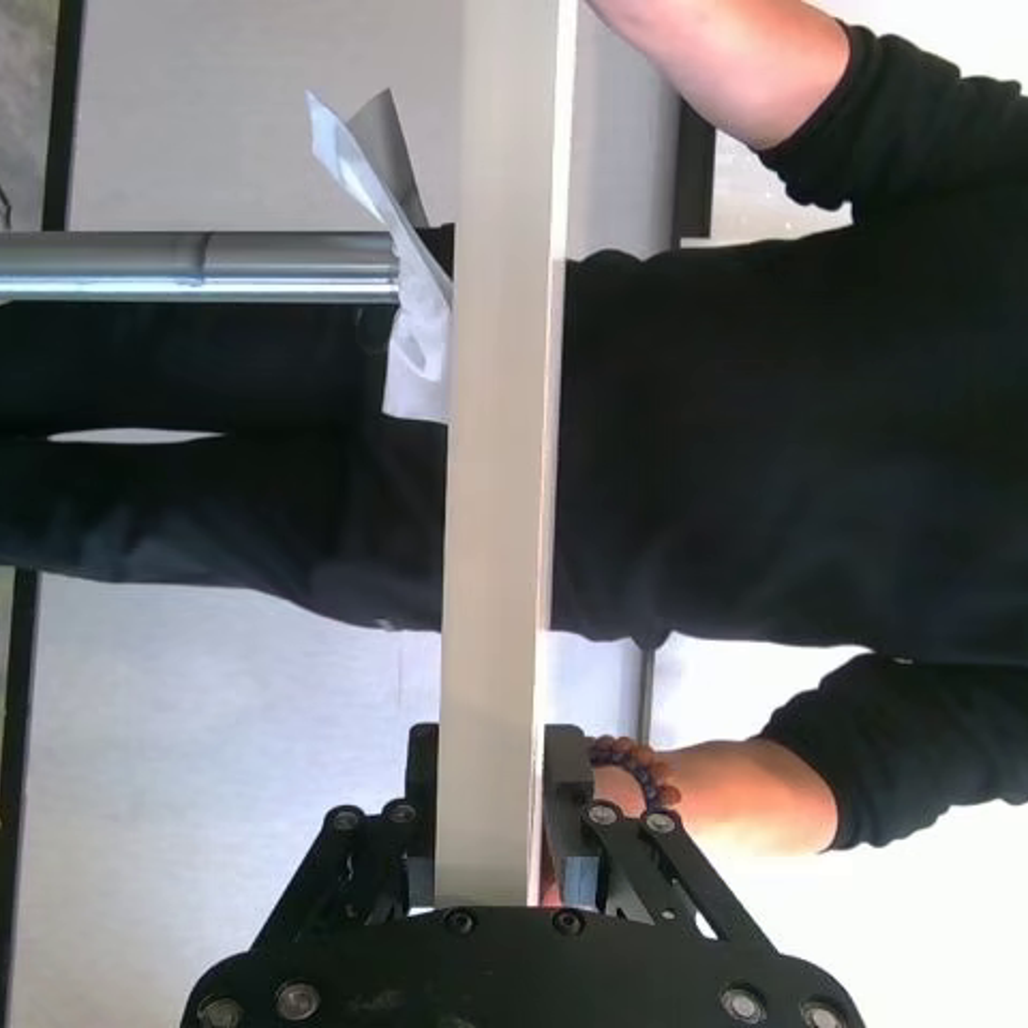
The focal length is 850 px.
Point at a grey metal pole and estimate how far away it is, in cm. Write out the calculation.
Position in the image: (5, 266)
Edges: (76, 297), (77, 233)
Size in pixels = sqrt((77 - 76)**2 + (297 - 233)**2) = 64 px
Physical size ~ 2.6 cm
Depth = focal length * physical size / size in pixels = 850 * 2.6 / 64 = 34.5 cm
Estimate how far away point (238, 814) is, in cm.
129.8
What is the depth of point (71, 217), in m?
1.365
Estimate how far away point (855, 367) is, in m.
0.582
